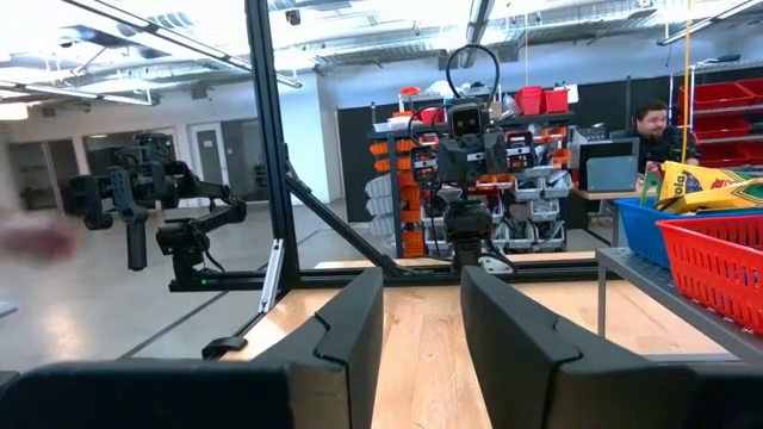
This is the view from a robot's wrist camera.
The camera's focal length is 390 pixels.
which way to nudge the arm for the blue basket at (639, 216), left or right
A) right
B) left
A
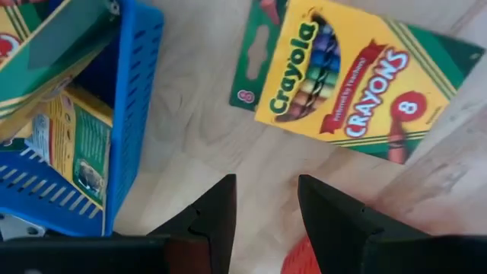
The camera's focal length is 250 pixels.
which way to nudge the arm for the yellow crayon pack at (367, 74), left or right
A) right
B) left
A
